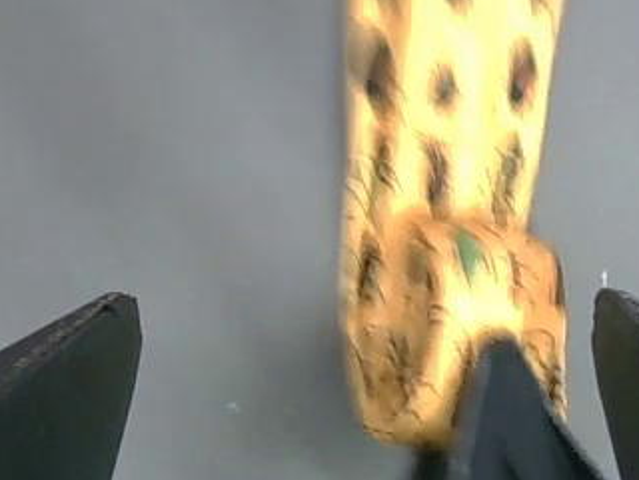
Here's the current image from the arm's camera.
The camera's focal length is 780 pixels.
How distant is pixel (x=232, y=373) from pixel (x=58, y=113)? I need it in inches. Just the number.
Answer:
4.3
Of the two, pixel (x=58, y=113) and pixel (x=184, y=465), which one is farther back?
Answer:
pixel (x=184, y=465)
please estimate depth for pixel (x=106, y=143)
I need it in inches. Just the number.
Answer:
10.2
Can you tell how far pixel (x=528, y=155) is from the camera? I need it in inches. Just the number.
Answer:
10.8
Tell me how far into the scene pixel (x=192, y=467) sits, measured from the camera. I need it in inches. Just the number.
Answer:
11.8
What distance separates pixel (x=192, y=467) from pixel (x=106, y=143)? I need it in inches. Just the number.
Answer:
4.9
